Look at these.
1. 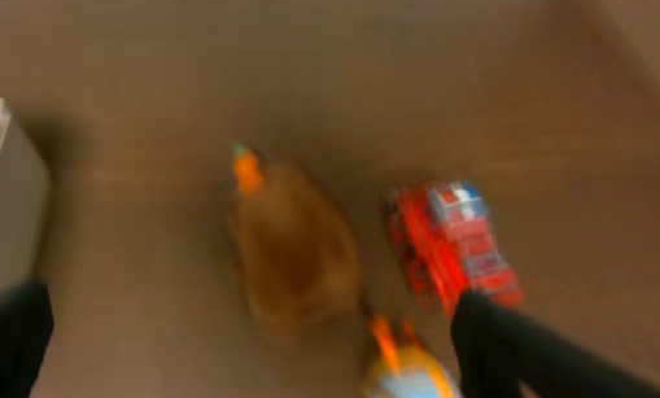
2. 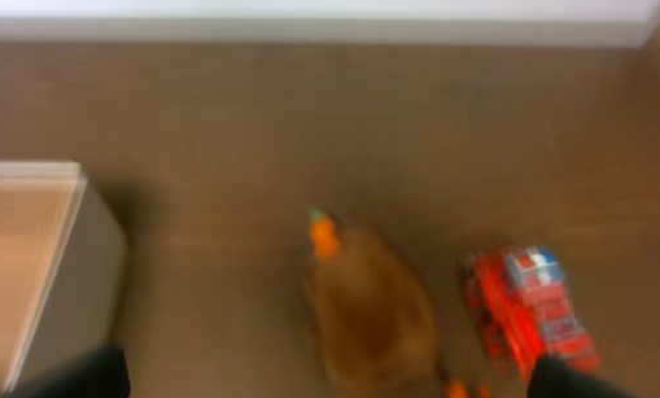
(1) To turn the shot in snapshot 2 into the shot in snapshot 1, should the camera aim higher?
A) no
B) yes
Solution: A
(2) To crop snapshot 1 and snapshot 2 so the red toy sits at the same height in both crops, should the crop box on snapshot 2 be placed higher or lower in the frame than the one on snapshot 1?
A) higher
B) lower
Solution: B
